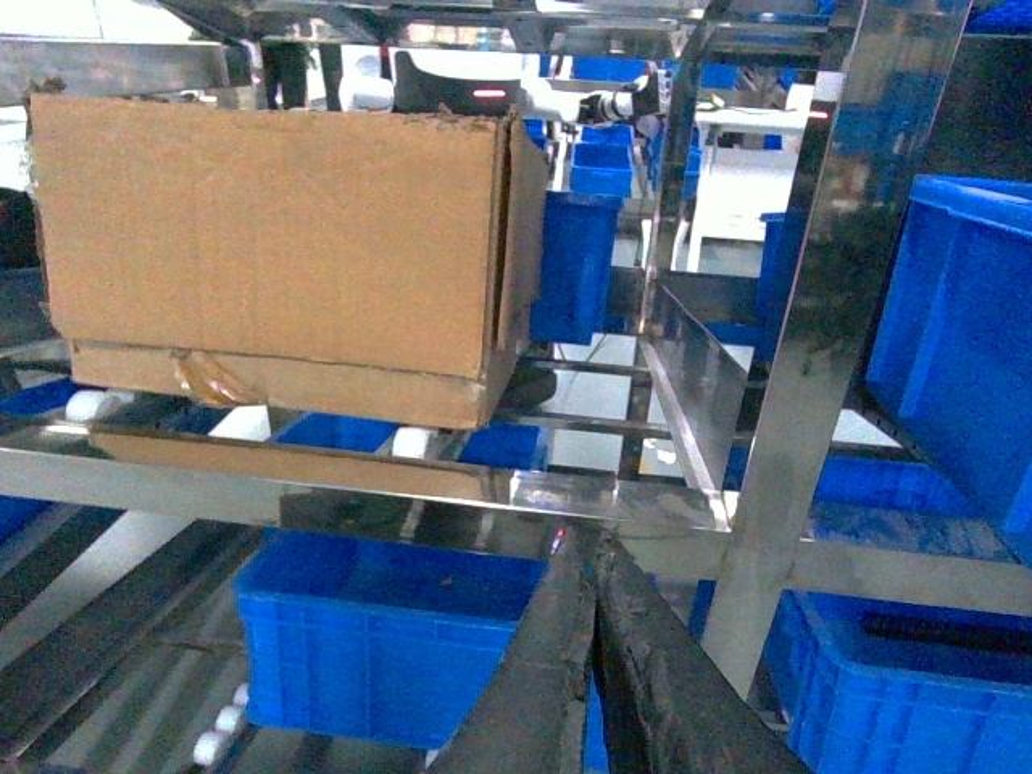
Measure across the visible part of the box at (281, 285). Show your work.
Physical size ≈ 18.5 cm
Opposite edges: (276, 404), (290, 113)
Size in the image = sqrt((290 - 276)^2 + (404 - 113)^2) = 291 px
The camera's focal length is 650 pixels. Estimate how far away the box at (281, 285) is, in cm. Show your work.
Depth = focal length * physical size / size in the image = 650 * 18.5 / 291 = 41.3 cm
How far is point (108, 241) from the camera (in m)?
0.412
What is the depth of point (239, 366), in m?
0.432
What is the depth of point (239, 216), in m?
0.399
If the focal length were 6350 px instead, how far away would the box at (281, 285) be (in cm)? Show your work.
Depth = focal length * physical size / size in the image = 6350 * 18.5 / 291 = 403.7 cm
